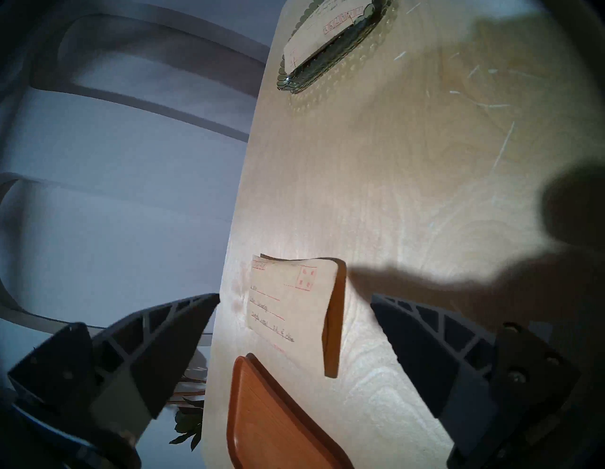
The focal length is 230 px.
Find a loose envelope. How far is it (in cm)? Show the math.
Position in the image: (289, 301)
Opposite edges: (289, 359), (299, 259)
Size in pixels = √((299 - 289)² + (359 - 259)²) = 100 px
Actual size ≈ 8.6 cm
Distance from the camera = focal length · actual size / size in pixels = 230 · 8.6 / 100 = 19.8 cm
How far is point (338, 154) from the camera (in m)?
0.212
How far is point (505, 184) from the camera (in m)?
0.094
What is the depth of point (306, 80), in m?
0.281
